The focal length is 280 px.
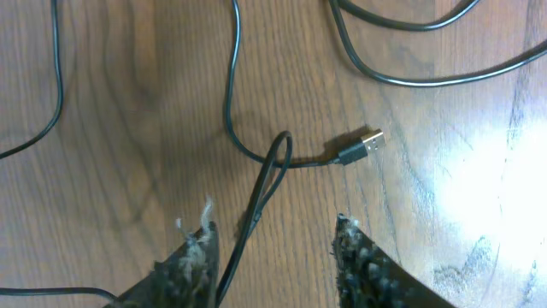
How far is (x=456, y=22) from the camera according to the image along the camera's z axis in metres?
0.159

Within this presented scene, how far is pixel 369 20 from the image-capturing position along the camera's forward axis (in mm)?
168

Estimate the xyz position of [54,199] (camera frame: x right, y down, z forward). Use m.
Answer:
(-0.178, 0.039, 0.226)

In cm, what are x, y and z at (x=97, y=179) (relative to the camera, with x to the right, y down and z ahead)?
(-13.7, 2.1, 21.6)

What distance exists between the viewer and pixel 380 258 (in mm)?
71

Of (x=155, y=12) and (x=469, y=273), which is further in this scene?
(x=155, y=12)

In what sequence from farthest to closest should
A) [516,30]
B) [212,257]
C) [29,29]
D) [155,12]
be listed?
[29,29] > [155,12] > [516,30] > [212,257]

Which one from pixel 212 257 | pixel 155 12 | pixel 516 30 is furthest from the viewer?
pixel 155 12

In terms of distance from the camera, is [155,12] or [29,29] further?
[29,29]

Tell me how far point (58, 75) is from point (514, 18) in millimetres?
310

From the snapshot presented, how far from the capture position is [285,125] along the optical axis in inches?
7.21

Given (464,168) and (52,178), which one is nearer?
(464,168)

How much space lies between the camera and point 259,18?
0.598 feet

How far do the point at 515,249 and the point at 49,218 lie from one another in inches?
13.11

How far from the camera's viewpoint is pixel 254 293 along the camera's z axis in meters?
0.195

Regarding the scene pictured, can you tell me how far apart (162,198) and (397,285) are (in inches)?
7.13

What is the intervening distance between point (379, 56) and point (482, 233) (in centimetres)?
12.1

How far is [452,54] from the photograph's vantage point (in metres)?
0.160

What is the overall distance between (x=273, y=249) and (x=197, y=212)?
0.061m

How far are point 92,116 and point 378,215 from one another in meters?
0.220

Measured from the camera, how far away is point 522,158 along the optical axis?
0.156m

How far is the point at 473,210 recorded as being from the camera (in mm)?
163

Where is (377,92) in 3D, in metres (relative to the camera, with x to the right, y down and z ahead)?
(0.065, -0.037, 0.170)
